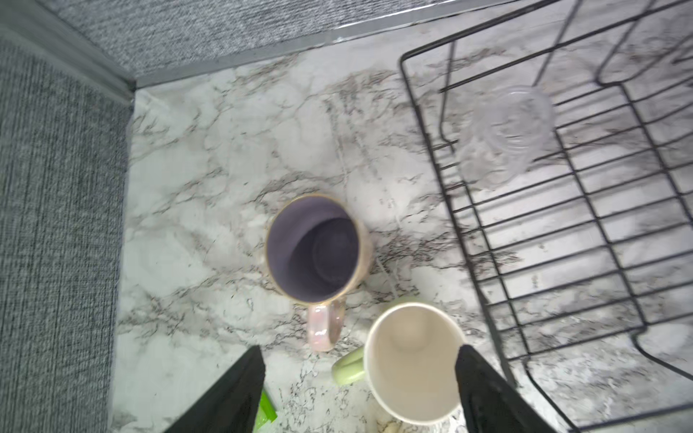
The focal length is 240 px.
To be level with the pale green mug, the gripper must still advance 12.4cm.
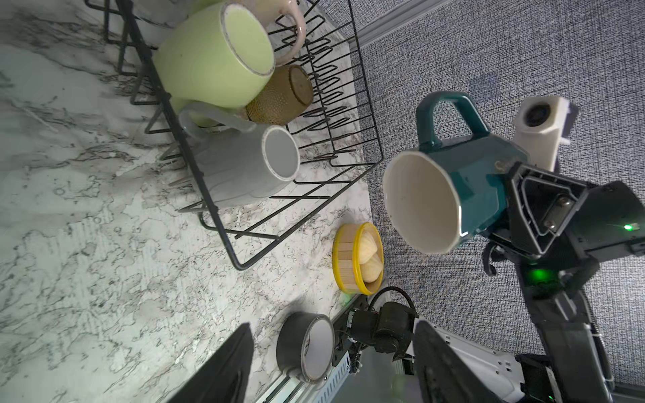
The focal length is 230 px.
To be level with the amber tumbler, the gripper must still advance 26.0cm.
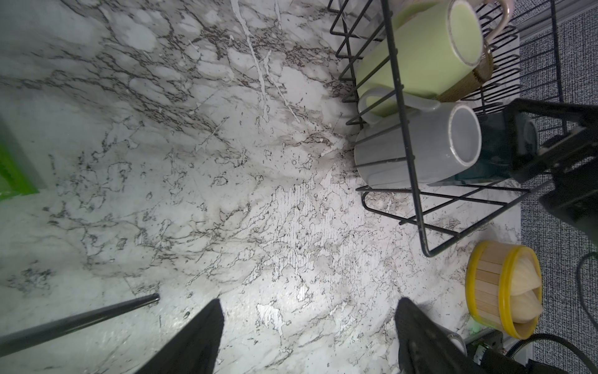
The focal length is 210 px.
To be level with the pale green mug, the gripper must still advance 15.4cm.
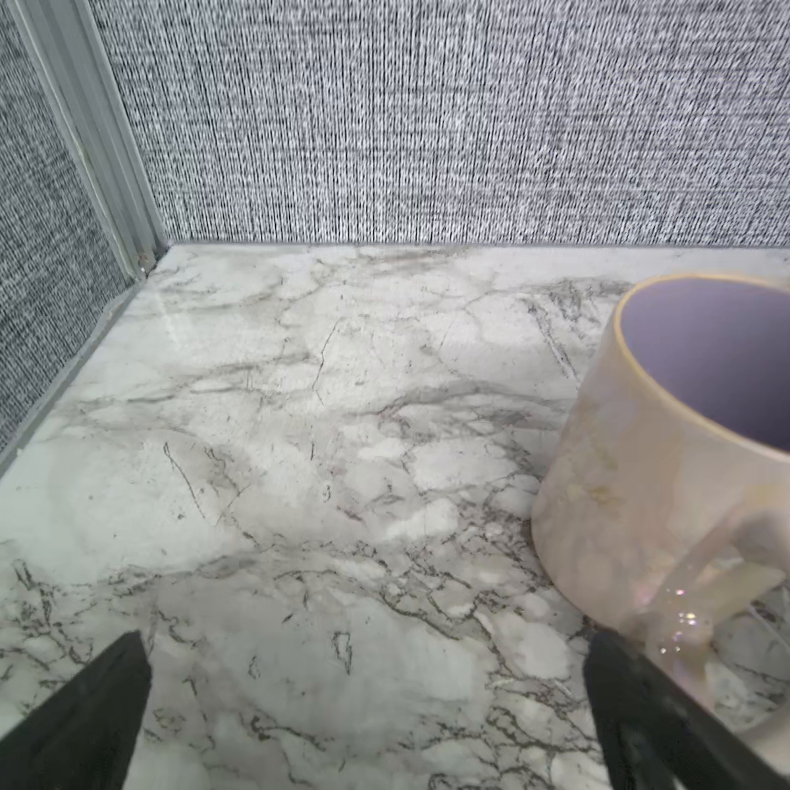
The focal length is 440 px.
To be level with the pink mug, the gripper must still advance 8.6cm.
